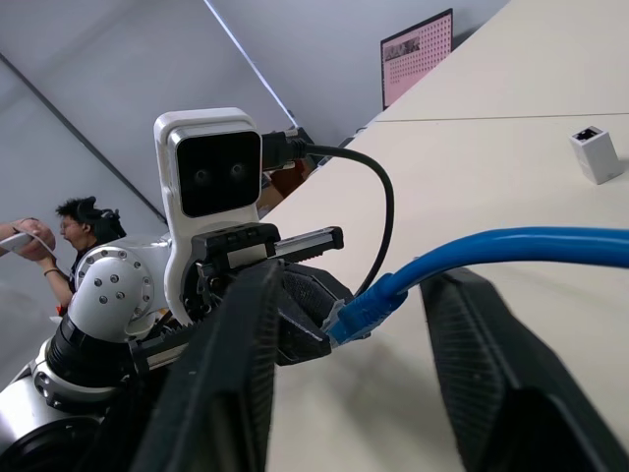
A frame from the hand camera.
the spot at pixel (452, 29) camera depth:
37.7 inches.
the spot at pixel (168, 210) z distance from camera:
7.3 inches.
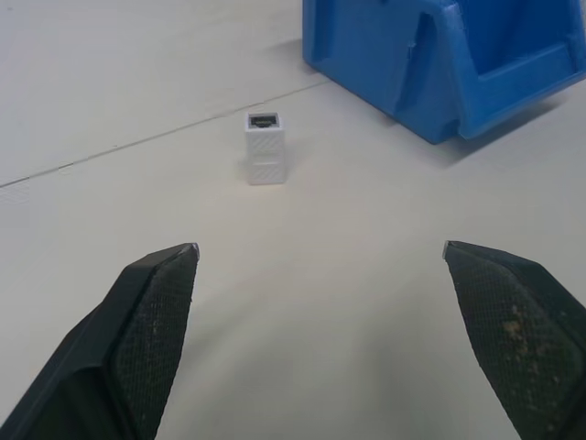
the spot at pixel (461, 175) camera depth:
7.9 inches.
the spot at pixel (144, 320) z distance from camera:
2.6 inches.
